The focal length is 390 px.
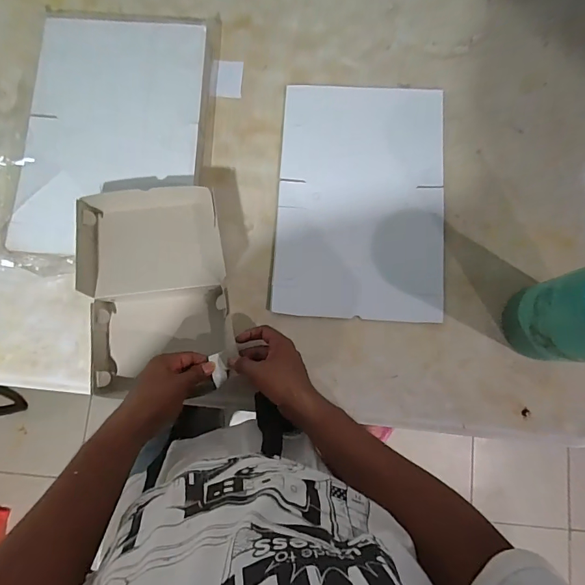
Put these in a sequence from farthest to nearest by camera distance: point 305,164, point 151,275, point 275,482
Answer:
point 305,164 → point 151,275 → point 275,482

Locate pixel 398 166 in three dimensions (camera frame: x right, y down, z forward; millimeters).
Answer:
(153, -182, 564)

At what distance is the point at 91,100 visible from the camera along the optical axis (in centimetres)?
55.3

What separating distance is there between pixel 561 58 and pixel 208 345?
0.654m

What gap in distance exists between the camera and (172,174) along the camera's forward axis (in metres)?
0.547

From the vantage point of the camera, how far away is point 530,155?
56.5 centimetres

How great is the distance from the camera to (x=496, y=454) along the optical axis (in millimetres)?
1234

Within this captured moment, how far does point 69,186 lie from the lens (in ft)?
1.776

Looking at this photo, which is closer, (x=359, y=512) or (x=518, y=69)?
(x=359, y=512)

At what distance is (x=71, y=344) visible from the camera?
549 millimetres

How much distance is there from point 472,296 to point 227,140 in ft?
1.401

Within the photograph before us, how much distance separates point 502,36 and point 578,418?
21.94 inches

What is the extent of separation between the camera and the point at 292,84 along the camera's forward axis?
59.0 cm

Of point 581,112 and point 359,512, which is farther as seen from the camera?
point 581,112

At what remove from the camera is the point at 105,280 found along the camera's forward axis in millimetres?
512

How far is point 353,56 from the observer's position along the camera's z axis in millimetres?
598

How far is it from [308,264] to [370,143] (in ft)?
0.646

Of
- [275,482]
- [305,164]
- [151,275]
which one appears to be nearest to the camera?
[275,482]

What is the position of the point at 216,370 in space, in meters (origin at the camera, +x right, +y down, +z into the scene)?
(-0.096, 0.098, 0.491)

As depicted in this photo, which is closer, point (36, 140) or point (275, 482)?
point (275, 482)

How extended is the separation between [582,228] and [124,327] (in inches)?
26.05

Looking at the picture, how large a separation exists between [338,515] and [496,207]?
0.473 metres

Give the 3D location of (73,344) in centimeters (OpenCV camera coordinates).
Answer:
(-30.7, 7.2, 55.0)
